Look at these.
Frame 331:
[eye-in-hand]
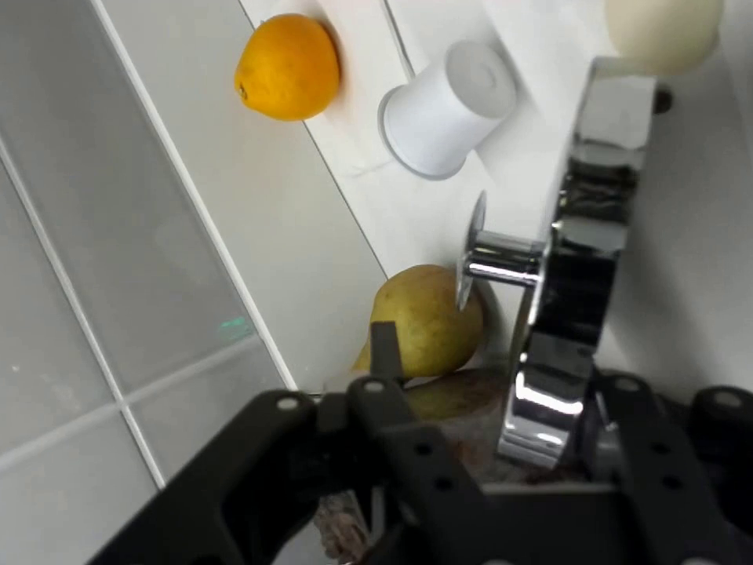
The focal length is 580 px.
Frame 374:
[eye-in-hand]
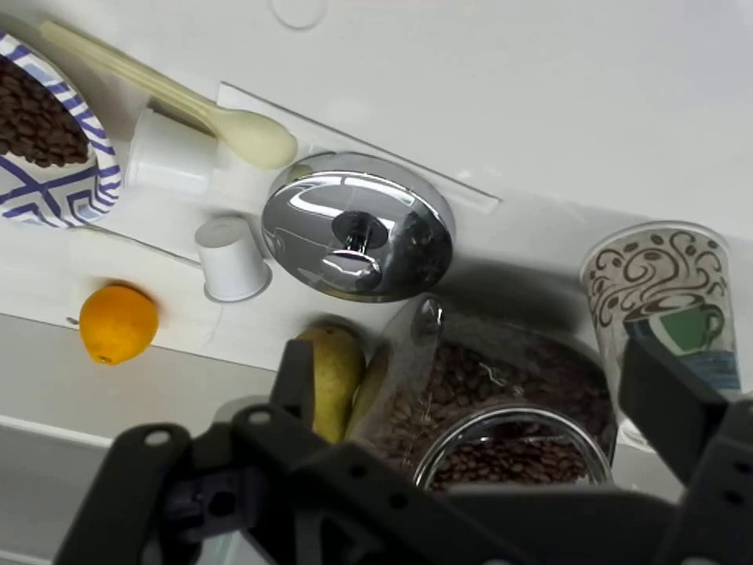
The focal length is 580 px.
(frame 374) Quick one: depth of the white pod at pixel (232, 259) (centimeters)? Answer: 38.8 centimetres.
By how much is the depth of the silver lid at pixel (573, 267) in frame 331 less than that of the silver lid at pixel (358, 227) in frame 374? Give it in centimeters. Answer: 23.6 centimetres.
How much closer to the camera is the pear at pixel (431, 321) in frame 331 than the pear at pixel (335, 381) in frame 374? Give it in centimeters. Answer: 13.4 centimetres.
